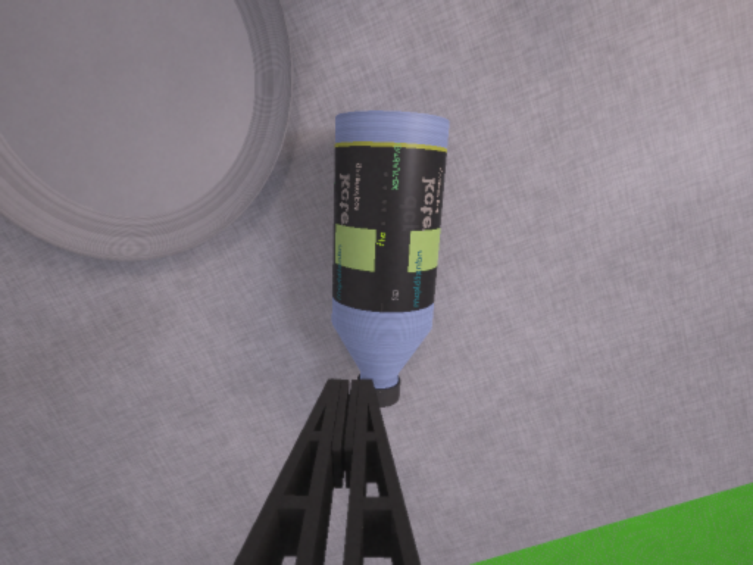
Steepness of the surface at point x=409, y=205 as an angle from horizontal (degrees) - 20°
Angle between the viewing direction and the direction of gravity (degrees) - 15°
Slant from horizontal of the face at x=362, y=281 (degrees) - 22°
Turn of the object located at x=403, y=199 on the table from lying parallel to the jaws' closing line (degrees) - 87°
